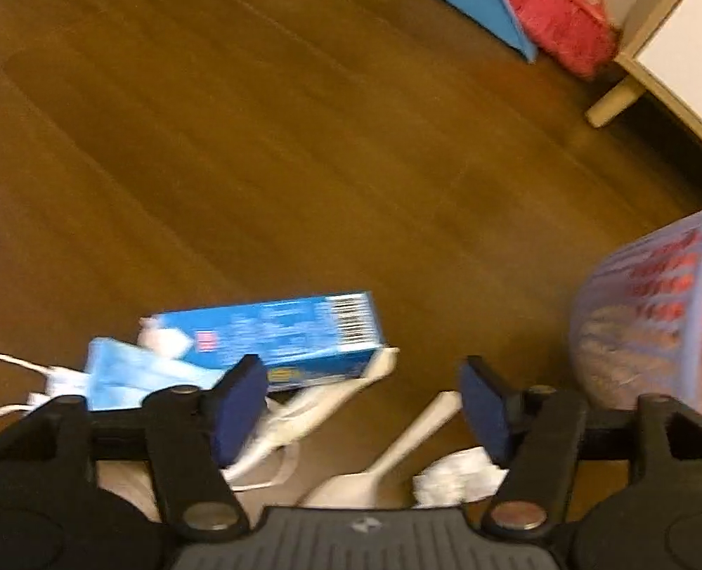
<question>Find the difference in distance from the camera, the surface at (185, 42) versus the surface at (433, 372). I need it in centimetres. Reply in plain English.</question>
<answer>From the camera, the surface at (185, 42) is more distant than the surface at (433, 372) by 8.7 cm.</answer>
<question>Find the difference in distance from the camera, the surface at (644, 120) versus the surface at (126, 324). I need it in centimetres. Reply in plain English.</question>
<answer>From the camera, the surface at (644, 120) is more distant than the surface at (126, 324) by 47.6 cm.</answer>
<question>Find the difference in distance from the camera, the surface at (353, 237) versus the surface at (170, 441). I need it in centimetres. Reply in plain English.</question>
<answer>From the camera, the surface at (353, 237) is more distant than the surface at (170, 441) by 33.7 cm.</answer>
